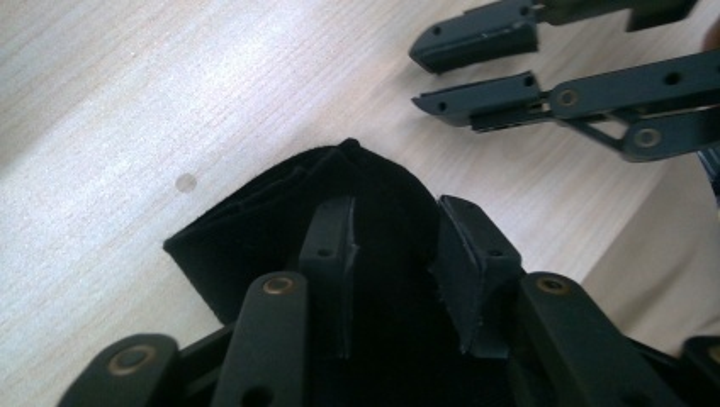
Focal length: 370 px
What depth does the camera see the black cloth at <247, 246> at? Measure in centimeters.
10.9 centimeters.
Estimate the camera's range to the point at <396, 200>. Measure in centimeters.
12.5 centimeters.
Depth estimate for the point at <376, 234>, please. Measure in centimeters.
12.0 centimeters.
